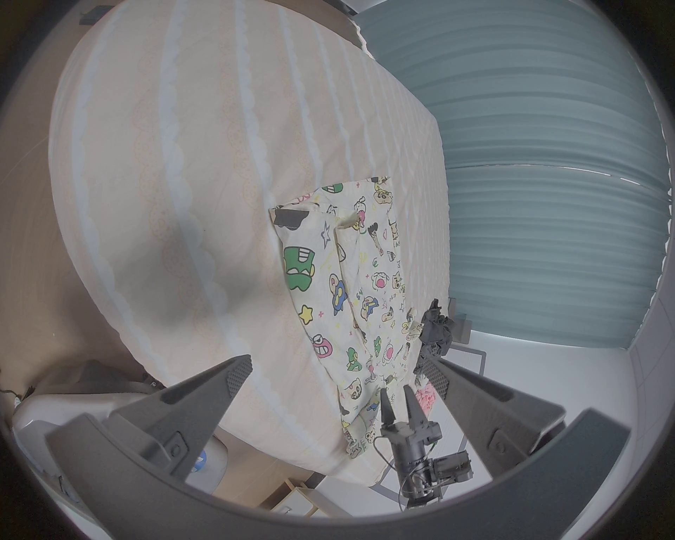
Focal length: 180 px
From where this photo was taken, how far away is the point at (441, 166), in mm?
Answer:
872 millimeters
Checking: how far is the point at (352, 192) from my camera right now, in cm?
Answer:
25.9 centimeters
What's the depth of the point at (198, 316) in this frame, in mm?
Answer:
124 millimeters
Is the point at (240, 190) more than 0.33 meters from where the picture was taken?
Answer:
no
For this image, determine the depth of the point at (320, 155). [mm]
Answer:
210 millimeters
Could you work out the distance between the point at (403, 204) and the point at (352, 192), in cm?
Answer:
22.9 centimeters
